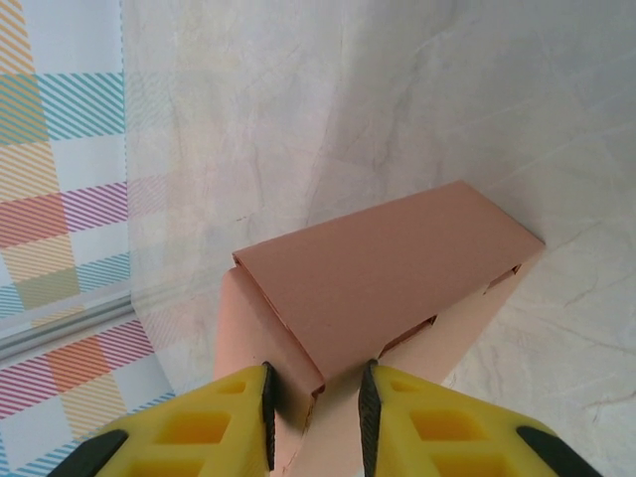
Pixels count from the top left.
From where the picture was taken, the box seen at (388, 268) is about 0.104 m away.
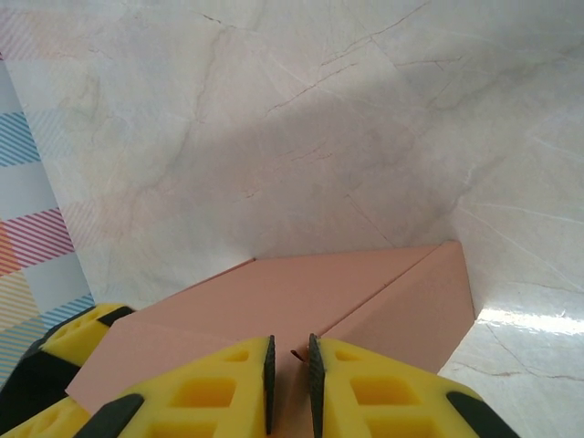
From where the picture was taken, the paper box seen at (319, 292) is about 0.144 m away.
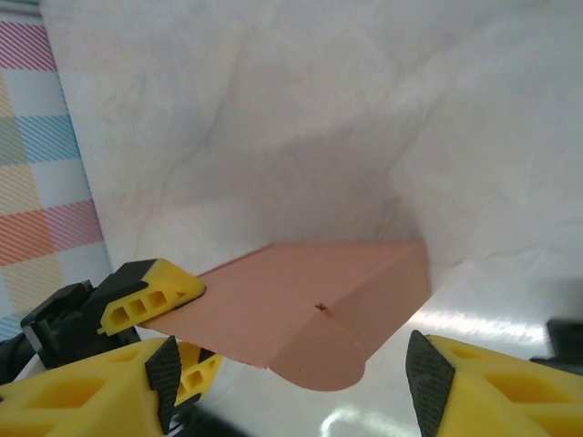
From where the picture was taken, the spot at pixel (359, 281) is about 0.187 m away.
